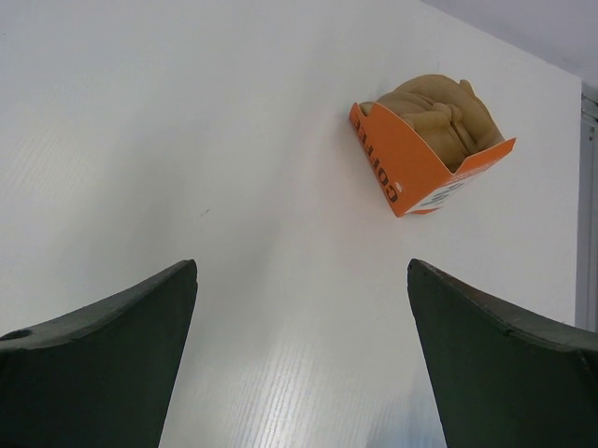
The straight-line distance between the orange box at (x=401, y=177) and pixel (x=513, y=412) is 0.271 m.
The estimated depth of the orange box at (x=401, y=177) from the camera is 0.328 m.
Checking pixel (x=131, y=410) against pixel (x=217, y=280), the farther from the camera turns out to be pixel (x=217, y=280).
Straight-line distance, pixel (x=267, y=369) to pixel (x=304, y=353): 0.034 m.
